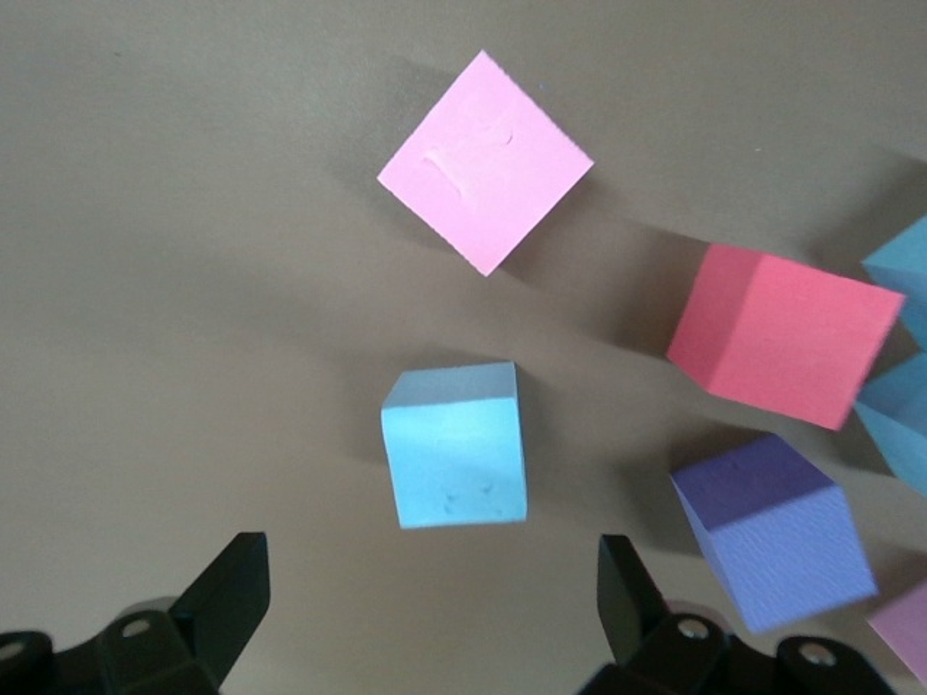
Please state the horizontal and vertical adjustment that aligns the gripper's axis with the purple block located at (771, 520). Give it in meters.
right: 0.147 m, down: 0.021 m
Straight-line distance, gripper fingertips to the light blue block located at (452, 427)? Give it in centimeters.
about 8.8 cm
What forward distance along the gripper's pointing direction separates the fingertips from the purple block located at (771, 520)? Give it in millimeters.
about 86 mm
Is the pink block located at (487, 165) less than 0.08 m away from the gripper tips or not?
no
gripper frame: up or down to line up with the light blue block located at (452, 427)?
up
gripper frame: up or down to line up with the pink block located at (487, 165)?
up
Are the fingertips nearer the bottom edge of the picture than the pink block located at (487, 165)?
yes
